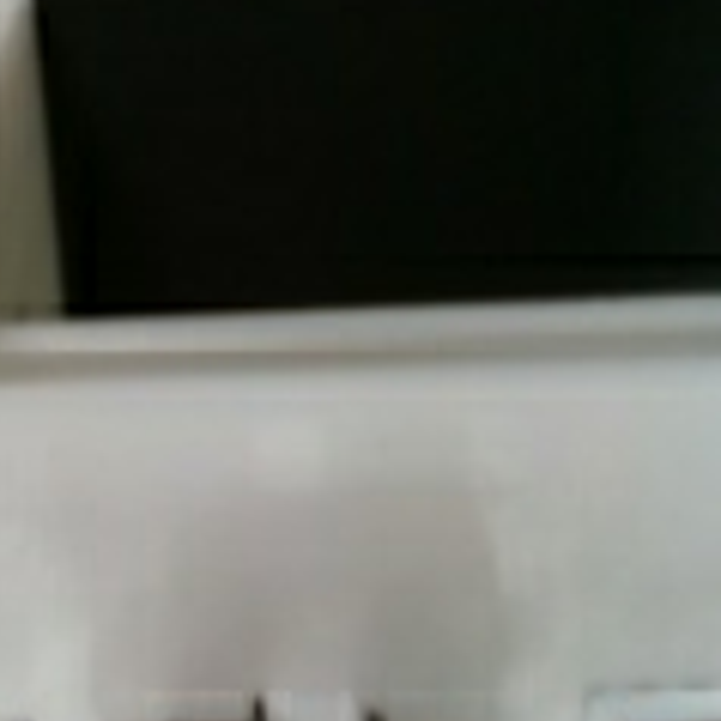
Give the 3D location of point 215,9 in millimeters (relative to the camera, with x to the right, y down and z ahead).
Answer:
(-19, -26, 125)

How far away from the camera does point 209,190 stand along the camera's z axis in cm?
13.0

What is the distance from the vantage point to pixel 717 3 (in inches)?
5.18

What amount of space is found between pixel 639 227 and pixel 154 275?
0.222ft

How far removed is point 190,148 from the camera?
12.8 centimetres

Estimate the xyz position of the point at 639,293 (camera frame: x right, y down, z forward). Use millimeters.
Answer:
(39, -5, 141)

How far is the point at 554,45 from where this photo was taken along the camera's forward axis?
13.1 centimetres

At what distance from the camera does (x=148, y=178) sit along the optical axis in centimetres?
12.9

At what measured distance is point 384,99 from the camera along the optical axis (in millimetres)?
130

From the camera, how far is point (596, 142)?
13.4 centimetres

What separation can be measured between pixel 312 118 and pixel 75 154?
0.032 m

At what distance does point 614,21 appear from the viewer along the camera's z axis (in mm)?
131

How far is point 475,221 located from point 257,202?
3.0cm

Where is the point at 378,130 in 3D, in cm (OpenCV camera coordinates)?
(0.2, -1.8, 13.1)

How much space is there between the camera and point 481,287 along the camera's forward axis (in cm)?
13.8
